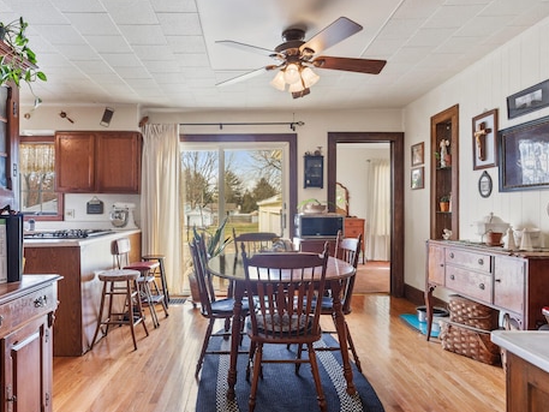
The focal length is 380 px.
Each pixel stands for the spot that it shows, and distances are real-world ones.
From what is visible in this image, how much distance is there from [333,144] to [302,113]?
23.8 inches

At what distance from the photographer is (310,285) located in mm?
2095

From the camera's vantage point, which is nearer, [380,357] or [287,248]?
[380,357]

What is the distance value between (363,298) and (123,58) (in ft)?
13.1

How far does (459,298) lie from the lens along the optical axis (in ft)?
10.8

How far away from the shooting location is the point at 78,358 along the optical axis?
2860 millimetres

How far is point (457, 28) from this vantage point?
10.1ft

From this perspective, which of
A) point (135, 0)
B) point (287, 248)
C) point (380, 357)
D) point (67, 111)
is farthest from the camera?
point (67, 111)

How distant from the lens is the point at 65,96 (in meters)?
4.48

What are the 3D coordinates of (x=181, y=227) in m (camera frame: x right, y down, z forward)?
(-1.26, 0.30, 5.03)

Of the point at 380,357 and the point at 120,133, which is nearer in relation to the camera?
the point at 380,357

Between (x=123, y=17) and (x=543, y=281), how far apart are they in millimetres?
3302

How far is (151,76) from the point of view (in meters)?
3.90

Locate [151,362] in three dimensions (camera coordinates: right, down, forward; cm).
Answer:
(-95, 121, 280)

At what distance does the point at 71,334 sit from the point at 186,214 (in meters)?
2.58

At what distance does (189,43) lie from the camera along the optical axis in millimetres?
3174

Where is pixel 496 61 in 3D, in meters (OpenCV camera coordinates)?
(1.90, -1.24, 3.52)

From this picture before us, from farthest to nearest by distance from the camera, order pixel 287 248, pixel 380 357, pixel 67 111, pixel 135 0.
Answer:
pixel 67 111 > pixel 287 248 > pixel 380 357 > pixel 135 0

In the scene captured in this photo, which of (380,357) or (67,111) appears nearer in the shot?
(380,357)

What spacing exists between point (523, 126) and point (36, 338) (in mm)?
3598

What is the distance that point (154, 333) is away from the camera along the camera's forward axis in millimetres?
3467

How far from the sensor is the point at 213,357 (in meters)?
2.93

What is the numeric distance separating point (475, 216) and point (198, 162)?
3452mm
